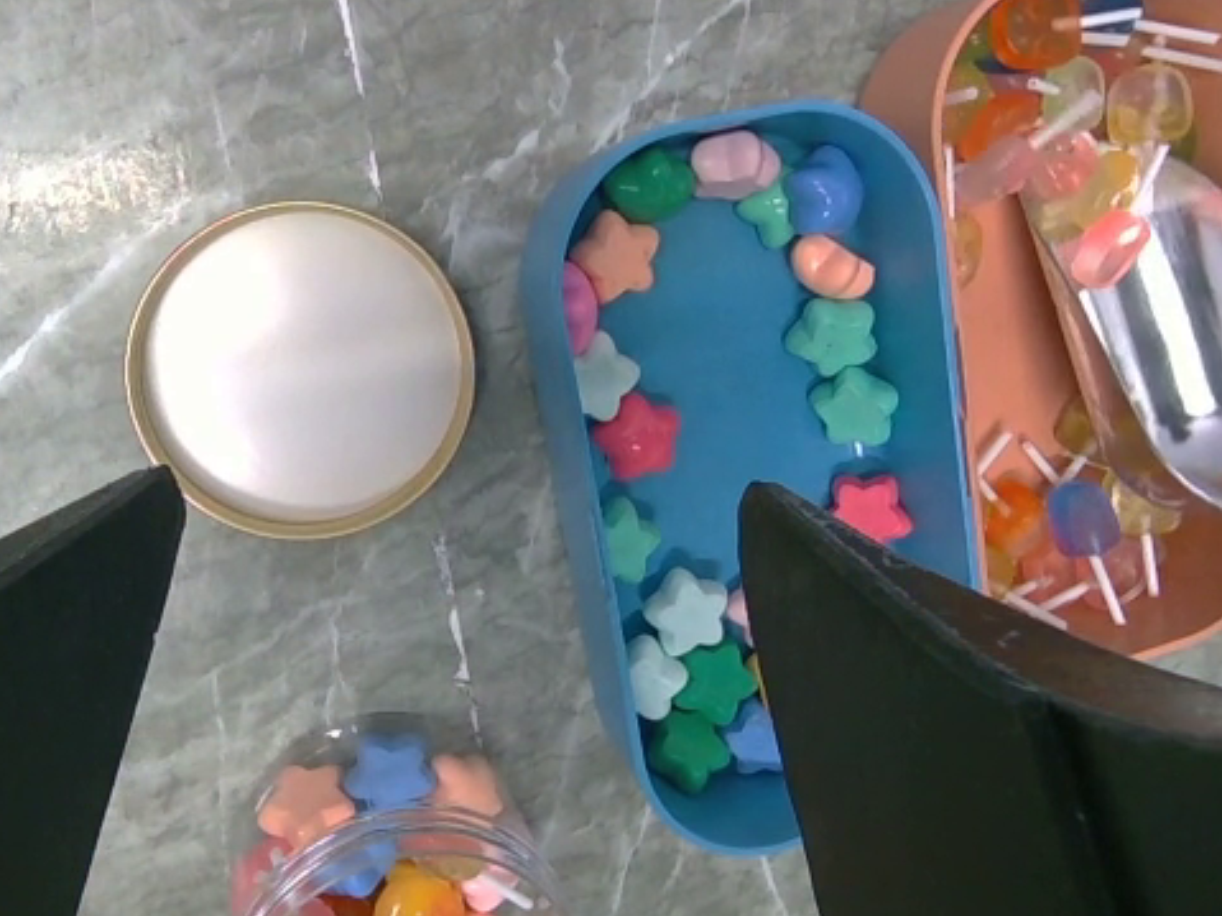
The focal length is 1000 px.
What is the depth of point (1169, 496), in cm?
27.0
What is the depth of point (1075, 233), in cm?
26.8
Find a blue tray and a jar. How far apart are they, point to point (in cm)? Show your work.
Blue tray: pixel (705, 335), depth ≈ 27.6 cm
Jar: pixel (386, 866), depth ≈ 25.8 cm
Offset across the image ≈ 16.3 cm
Depth offset = 27.6 - 25.8 = 1.8 cm
Total distance = √(offset across the image² + depth offset²) = √(16.3² + 1.8²) = 16.4 cm
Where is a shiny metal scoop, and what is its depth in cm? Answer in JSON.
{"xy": [1202, 330], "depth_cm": 25.2}
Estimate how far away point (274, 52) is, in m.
0.247
